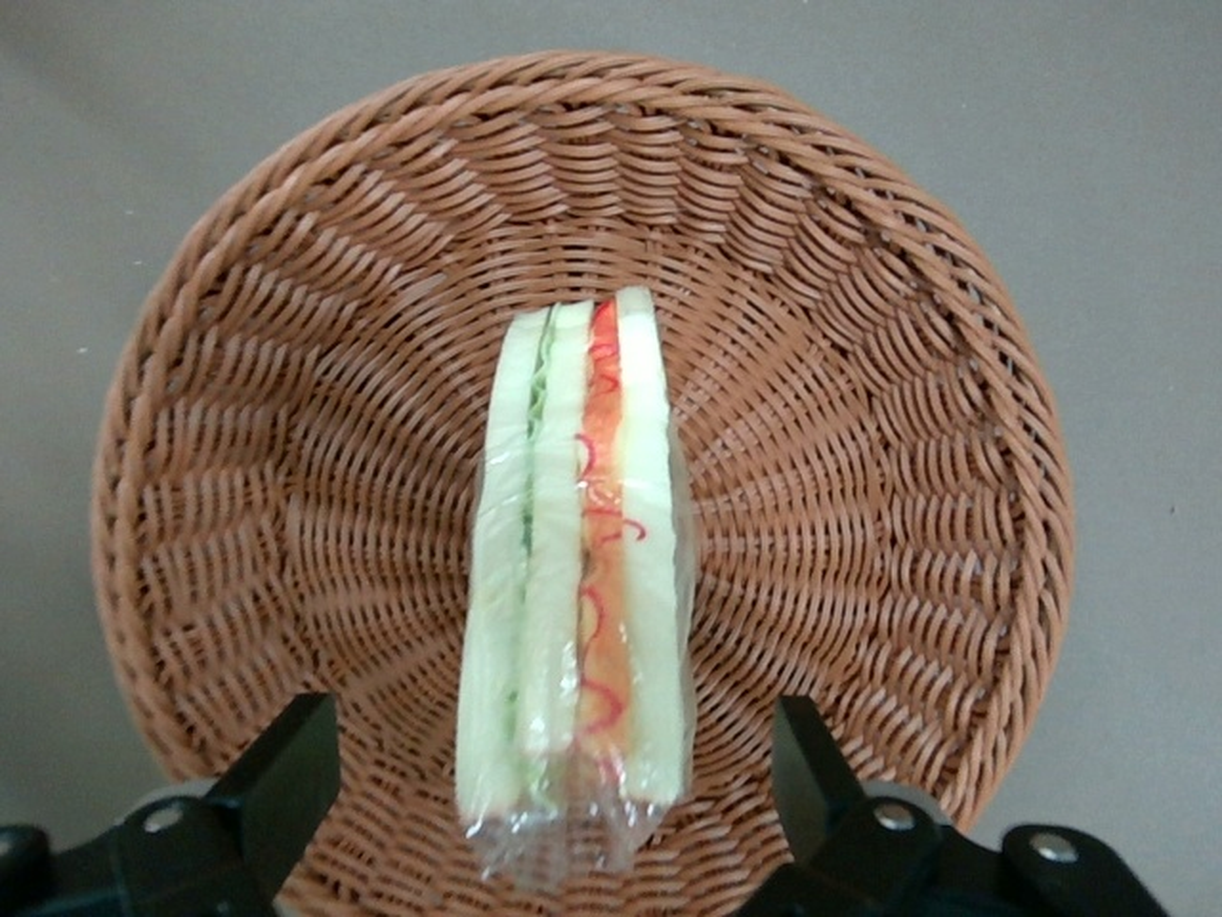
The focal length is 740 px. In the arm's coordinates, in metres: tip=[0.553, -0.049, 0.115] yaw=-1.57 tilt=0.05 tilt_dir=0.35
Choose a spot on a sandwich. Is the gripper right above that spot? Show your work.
Sandwich: pixel (573, 574)
Spot straight below the gripper: (561, 705)
Offset right in the picture: about 0.003 m
Offset up in the picture: about 0.028 m
Picture right, in the arm's axes = (cos(yaw), sin(yaw)) = (cos(-1.57), sin(-1.57)) = (0.001, -1.000)
Picture up, in the arm's axes = (-sin(yaw), cos(yaw)) = (1.000, 0.001)
Move = offset right * picture right + offset up * picture up = 0.003 * (0.001, -1.000) + 0.028 * (1.000, 0.001) = (0.028, -0.003) m
Goal = tip + move = (0.553, -0.049) + (0.028, -0.003) = (0.581, -0.052) m
Distance to move = sqrt(0.028^2 + (-0.003)^2) = 0.028 m
Lined up (within 0.02 m)? 0.028 >= 0.02, so no
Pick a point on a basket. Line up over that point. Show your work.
Basket: pixel (268, 478)
Spot straight below the gripper: (561, 705)
Offset right in the picture: about -0.111 m
Offset up in the picture: about 0.038 m
Picture right, in the arm's axes = (cos(yaw), sin(yaw)) = (cos(-1.57), sin(-1.57)) = (0.001, -1.000)
Picture up, in the arm's axes = (-sin(yaw), cos(yaw)) = (1.000, 0.001)
Move = offset right * picture right + offset up * picture up = -0.111 * (0.001, -1.000) + 0.038 * (1.000, 0.001) = (0.038, 0.111) m
Goal = tip + move = (0.553, -0.049) + (0.038, 0.111) = (0.591, 0.062) m
Distance to move = sqrt(0.038^2 + 0.111^2) = 0.117 m
Lined up already (within 0.02 m)? 0.117 >= 0.02, so no
